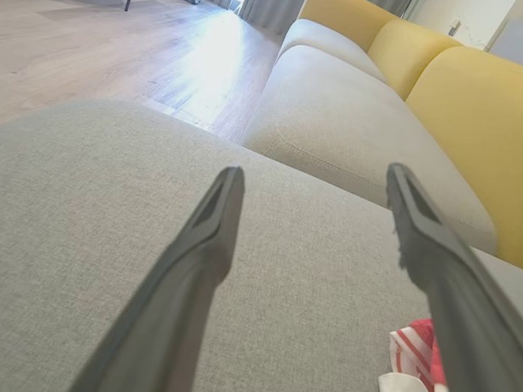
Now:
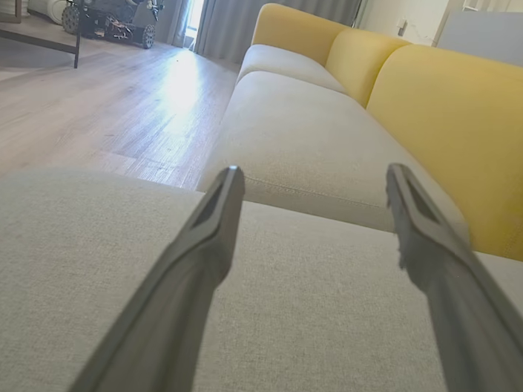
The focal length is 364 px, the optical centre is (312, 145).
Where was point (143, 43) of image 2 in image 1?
out of view
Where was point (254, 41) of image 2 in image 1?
[301, 16]
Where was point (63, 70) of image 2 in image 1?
[114, 10]
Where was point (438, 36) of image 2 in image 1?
[491, 42]
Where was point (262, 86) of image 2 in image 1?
[309, 61]
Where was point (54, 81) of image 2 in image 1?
[105, 20]
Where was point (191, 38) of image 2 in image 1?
[237, 2]
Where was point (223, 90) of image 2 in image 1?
[263, 58]
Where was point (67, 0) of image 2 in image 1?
out of view
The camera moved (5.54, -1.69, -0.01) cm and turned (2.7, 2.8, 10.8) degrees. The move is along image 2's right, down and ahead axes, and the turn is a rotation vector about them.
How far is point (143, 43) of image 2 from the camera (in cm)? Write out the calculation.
In image 1: out of view, so can't triangulate
Depth by eye ≈ 303.5 cm
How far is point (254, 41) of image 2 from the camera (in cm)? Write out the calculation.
In image 1: (301, 16)
Lens distortion: small
Corrected for the turn = (301, 16) rotated by (-2.7, -2.8, -10.8) degrees = (261, 40)
Parallax in x = 261 − 254 = 7 px, too small to triangulate
Depth by eye ≈ 293.7 cm
